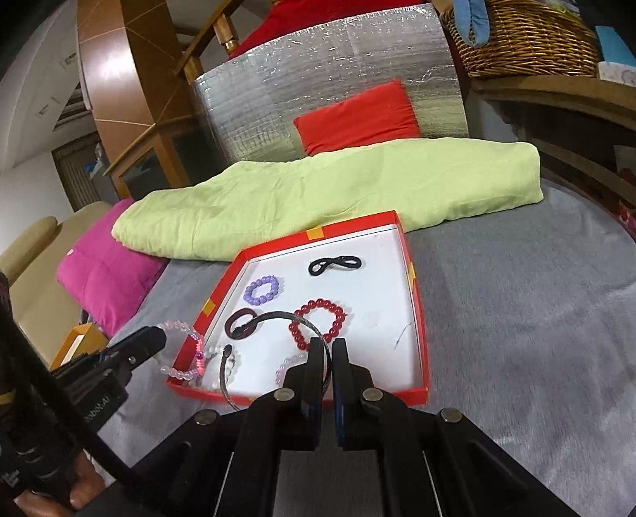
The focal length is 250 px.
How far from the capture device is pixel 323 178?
43.1cm

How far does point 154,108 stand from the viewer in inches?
27.91

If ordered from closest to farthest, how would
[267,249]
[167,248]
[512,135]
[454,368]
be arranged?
1. [454,368]
2. [267,249]
3. [167,248]
4. [512,135]

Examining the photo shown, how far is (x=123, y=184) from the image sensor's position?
0.88 m

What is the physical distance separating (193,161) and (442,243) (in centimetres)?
98.5

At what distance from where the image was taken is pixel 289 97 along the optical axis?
809mm

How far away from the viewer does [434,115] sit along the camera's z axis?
72.5 centimetres

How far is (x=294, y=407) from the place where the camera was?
0.242ft

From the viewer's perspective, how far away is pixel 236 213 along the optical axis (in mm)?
431

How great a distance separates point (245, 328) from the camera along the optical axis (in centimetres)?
29.0

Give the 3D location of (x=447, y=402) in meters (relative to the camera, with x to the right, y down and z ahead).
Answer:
(0.096, 0.105, 0.148)

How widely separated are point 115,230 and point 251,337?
49.5cm

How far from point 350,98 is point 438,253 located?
0.74 metres

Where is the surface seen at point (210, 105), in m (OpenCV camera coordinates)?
(-0.442, -0.638, 0.843)

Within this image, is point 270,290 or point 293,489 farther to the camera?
point 270,290

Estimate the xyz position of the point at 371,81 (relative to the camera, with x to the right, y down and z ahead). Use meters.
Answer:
(0.182, -0.627, 0.720)

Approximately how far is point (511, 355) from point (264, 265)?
358 mm

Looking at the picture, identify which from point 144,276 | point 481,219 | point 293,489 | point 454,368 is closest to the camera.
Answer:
point 293,489

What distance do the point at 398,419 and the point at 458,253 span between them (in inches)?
10.80

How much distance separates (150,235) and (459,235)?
56.7 cm

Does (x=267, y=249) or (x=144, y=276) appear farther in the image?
(x=144, y=276)

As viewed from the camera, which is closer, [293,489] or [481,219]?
[293,489]

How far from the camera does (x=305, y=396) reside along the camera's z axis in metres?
0.08
